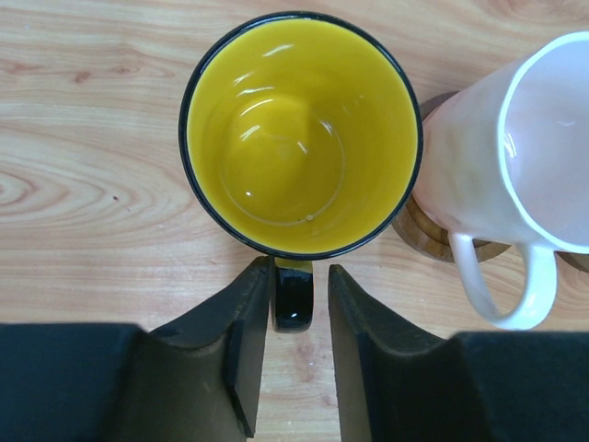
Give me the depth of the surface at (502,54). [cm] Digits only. 24.0
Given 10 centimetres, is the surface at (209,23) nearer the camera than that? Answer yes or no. No
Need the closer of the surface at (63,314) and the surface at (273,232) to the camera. surface at (273,232)
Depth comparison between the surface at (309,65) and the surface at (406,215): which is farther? surface at (406,215)
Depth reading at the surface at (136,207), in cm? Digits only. 20.5
